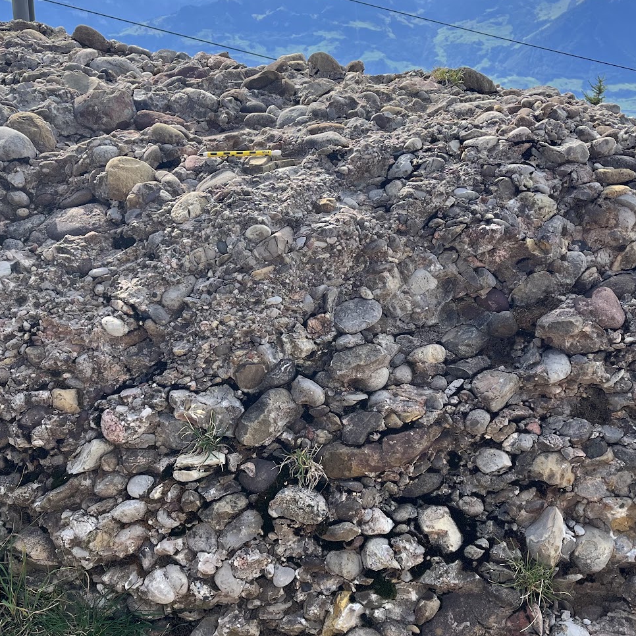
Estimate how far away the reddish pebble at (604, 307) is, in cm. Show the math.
Endpoints: (606, 286), (606, 328)
True size ≈ 24.0 cm
Apparent size = 328 − 286 = 42 px
Focal length ≈ 630 px
Distance = focal length × true size ÷ apparent size = 630 × 24.0 ÷ 42 = 360.0 cm
